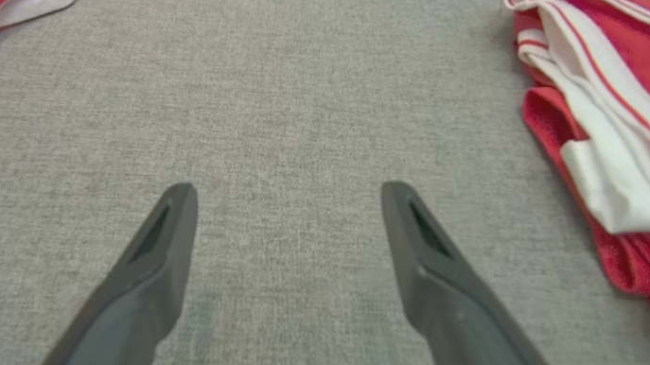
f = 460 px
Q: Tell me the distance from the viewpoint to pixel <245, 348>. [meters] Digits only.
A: 0.124
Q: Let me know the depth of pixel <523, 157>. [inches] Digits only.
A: 6.8
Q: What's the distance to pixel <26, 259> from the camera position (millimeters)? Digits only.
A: 129
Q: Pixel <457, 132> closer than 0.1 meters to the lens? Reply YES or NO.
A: NO
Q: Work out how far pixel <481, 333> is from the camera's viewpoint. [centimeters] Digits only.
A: 7.0
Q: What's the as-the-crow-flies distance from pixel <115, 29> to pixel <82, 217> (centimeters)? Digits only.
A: 9.7
